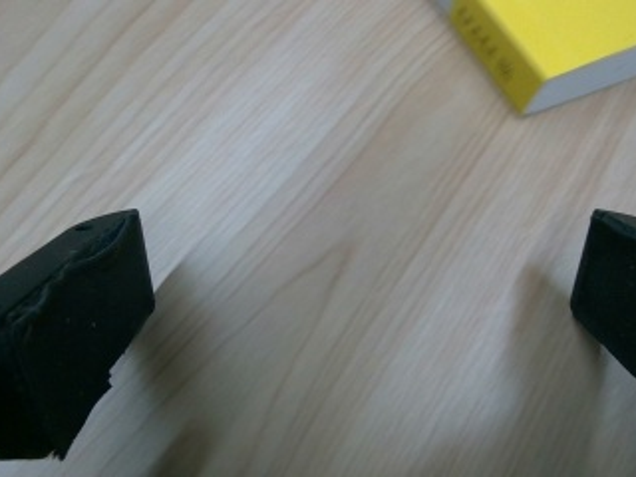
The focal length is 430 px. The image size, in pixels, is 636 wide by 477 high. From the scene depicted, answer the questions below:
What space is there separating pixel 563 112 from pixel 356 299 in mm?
77

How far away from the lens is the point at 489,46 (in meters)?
0.11

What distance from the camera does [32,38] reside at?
12.7 centimetres

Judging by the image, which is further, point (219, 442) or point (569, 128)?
point (569, 128)

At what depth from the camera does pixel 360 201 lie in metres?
0.11

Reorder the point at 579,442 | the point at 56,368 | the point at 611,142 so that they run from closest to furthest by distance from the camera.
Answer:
the point at 56,368 < the point at 579,442 < the point at 611,142

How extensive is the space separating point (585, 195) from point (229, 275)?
0.09 meters

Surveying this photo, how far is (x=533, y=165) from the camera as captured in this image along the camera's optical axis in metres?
0.11

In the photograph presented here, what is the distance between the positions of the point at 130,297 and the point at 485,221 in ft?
0.27

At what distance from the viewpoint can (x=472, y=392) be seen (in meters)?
0.09

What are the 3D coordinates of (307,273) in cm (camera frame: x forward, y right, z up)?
(10.2, -0.2, -0.8)

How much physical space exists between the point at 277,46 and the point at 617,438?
0.13m

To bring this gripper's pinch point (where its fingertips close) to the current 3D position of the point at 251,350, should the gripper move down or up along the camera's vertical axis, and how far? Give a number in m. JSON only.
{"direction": "down", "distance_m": 0.023}

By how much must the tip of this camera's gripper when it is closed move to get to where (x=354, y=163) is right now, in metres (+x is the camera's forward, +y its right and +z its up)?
(0.001, -0.004, 0.021)

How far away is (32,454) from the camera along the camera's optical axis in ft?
0.20

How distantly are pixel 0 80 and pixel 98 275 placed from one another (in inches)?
3.49

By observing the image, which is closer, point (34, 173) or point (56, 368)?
point (56, 368)

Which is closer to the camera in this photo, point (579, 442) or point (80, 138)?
point (579, 442)

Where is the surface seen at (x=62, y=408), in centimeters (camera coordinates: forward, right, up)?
(6.2, -3.6, -2.4)

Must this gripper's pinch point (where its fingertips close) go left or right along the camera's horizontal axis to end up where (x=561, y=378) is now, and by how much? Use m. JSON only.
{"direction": "right", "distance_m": 0.039}

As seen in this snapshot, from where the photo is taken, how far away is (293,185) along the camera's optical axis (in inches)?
4.35

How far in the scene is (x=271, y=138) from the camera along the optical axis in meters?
0.12

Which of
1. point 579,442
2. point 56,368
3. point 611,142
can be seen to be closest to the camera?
point 56,368

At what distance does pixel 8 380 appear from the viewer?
5.5 cm

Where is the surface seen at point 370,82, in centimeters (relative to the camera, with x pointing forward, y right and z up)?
(12.1, 1.5, 4.4)

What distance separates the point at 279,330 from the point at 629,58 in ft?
0.36

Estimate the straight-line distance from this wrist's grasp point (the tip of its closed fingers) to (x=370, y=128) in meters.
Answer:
0.03
